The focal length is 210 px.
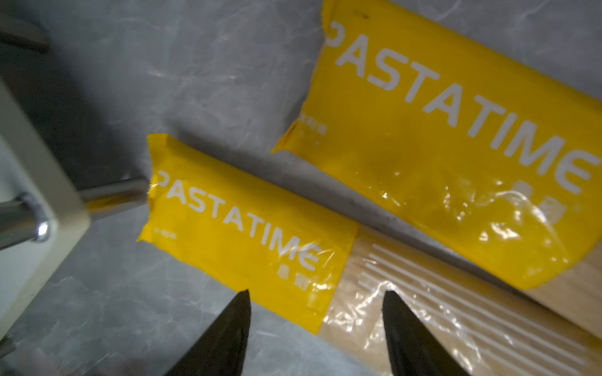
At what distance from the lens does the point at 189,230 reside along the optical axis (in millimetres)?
149

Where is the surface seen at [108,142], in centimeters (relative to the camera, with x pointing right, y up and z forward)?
(-18.9, 3.3, 19.1)

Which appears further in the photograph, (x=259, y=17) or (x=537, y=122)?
(x=259, y=17)

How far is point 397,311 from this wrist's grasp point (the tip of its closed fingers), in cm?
3.6

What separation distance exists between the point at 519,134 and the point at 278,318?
0.194 meters

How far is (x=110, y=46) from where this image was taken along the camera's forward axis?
169 millimetres

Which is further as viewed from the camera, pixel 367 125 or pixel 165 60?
pixel 165 60

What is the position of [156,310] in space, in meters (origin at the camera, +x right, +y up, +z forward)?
(-0.167, -0.128, 0.221)

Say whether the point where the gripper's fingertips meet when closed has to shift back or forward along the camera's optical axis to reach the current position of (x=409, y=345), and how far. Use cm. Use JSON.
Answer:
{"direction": "back", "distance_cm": 2.8}

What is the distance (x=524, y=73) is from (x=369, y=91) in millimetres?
64

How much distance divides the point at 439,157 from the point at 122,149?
0.248 m

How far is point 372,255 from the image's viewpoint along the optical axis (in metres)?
0.122

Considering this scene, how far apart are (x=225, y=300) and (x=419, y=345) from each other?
17.8 centimetres

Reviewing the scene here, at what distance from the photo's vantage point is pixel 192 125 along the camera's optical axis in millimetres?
163

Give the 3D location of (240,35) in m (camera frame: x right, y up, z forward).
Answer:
(-0.049, 0.091, 0.139)

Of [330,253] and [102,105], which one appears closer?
[330,253]

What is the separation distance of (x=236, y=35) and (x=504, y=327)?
0.735 feet

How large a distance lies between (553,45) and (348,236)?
5.22 inches

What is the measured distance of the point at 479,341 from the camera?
0.362 feet

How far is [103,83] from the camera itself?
0.179 meters

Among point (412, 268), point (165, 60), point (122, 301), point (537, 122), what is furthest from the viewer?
point (122, 301)

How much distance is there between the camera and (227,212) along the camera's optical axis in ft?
0.455

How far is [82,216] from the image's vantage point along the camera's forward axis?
0.132 meters

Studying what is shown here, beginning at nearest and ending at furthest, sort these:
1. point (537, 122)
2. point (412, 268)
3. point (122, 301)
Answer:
point (537, 122) < point (412, 268) < point (122, 301)

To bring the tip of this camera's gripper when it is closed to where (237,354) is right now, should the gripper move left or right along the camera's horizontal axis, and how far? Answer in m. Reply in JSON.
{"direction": "left", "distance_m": 0.029}

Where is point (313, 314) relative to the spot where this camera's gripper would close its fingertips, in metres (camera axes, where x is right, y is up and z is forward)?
(0.000, -0.030, 0.041)

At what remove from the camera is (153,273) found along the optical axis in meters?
0.211
